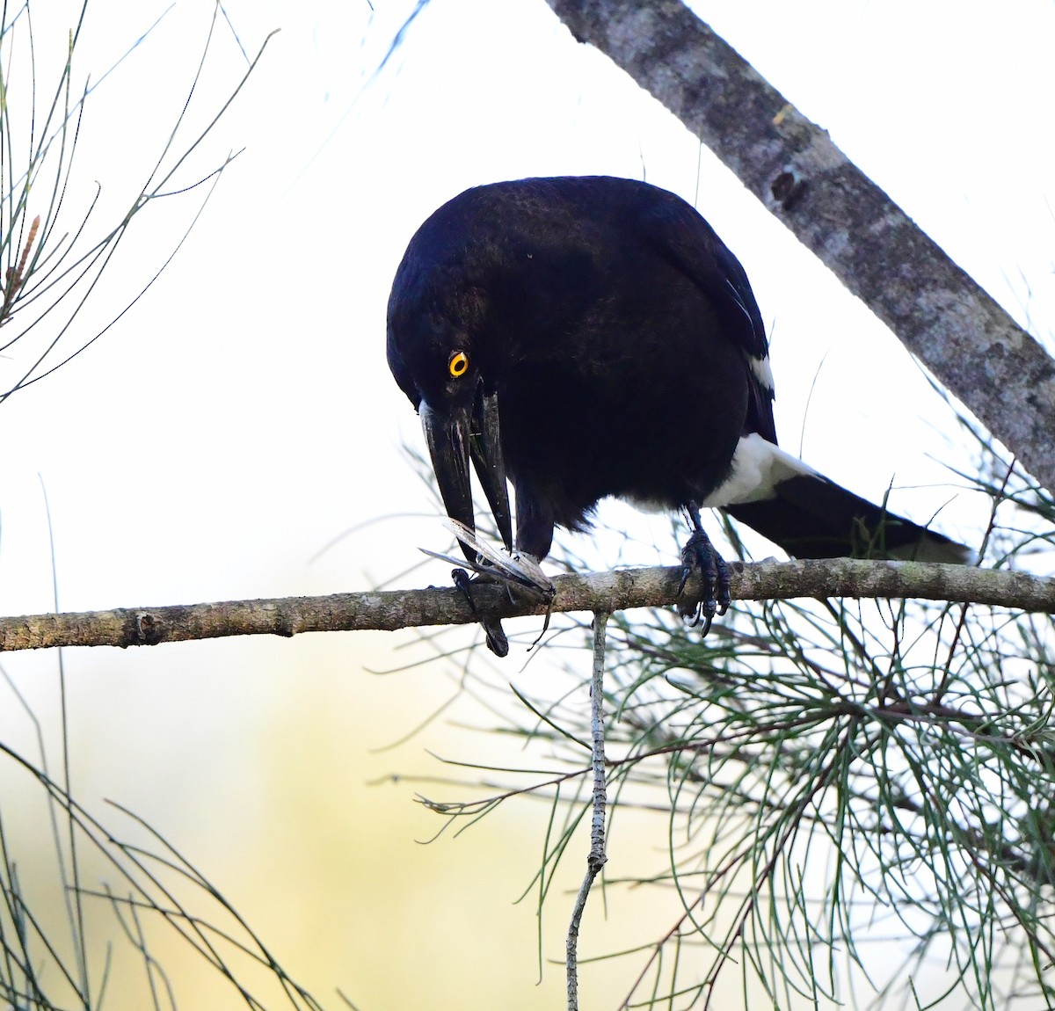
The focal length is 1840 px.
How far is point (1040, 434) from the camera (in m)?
0.57
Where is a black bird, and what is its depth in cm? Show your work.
Location: (607, 374)
Endpoints: (410, 243), (966, 561)
Apparent size = sqrt((966 - 410)^2 + (561 - 243)^2) = 641 px
Actual size ≈ 24.0 cm
Depth = focal length * actual size / apparent size = 1840 * 24.0 / 641 = 68.9 cm
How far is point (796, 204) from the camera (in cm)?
61.5
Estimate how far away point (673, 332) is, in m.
0.70
